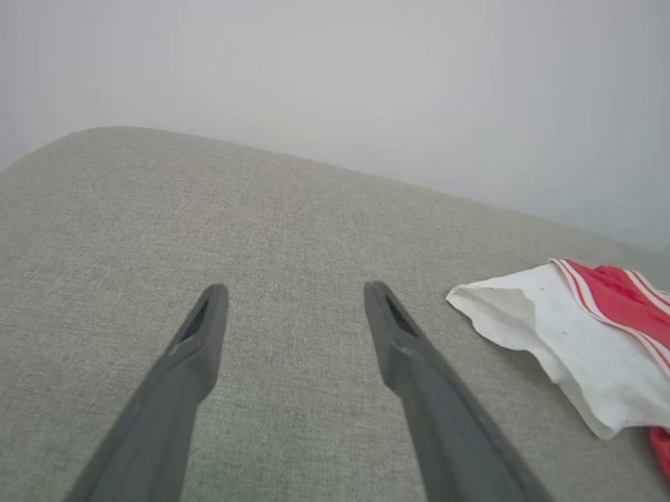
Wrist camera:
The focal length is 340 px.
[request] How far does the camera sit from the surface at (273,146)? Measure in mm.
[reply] 553 mm
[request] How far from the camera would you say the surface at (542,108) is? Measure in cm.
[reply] 53.9 cm
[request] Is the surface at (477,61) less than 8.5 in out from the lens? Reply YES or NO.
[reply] NO
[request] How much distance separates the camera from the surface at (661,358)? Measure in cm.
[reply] 22.2 cm
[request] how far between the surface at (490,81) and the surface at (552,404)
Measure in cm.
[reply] 45.9 cm
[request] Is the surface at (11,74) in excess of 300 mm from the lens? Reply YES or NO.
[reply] YES
